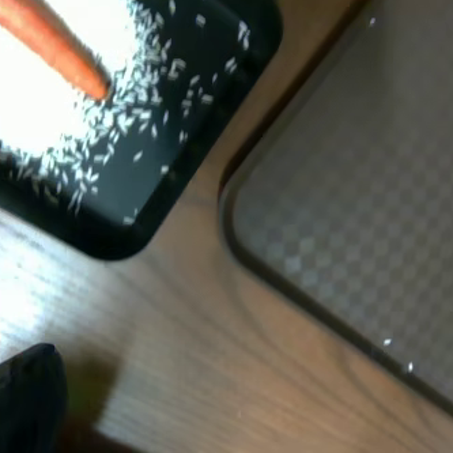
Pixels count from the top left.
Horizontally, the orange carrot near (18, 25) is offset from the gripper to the left.
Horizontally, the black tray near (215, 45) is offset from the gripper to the left.
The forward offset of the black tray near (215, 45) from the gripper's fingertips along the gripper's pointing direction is 24 cm.
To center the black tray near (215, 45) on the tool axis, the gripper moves 3 cm left and 4 cm up.
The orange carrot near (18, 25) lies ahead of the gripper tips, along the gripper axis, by 18 cm.
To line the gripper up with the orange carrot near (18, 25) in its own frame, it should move 13 cm left and 6 cm up.
